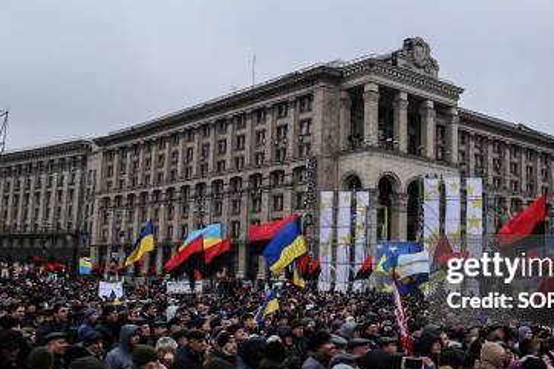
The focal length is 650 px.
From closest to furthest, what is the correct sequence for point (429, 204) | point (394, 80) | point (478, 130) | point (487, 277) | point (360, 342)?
point (360, 342) < point (487, 277) < point (429, 204) < point (394, 80) < point (478, 130)

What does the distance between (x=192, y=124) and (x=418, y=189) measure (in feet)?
100

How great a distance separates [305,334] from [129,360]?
3.99 meters

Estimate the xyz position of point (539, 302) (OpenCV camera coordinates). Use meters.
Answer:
(5.48, 2.47, 13.12)

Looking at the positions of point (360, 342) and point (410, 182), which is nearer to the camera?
point (360, 342)

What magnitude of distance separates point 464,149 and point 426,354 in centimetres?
6886

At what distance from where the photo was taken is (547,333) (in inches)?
464

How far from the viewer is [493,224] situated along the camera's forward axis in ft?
236

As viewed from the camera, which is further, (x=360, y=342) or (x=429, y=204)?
(x=429, y=204)

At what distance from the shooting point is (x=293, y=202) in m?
63.8

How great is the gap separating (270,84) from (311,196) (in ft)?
46.2

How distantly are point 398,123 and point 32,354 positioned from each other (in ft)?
188

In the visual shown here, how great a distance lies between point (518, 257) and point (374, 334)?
4.88 m

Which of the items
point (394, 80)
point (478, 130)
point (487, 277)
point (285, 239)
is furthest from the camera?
point (478, 130)

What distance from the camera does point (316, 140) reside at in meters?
61.6

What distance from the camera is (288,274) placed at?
119 feet

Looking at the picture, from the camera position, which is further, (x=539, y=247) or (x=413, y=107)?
(x=413, y=107)

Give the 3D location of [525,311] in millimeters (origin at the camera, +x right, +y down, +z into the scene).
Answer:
(5247, 2689, 13288)

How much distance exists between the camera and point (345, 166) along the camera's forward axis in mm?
60425

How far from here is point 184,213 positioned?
7931 cm

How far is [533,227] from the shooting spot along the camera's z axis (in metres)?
16.8

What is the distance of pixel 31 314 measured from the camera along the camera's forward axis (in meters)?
14.0

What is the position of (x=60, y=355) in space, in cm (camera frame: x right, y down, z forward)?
(-257, 205, 812)
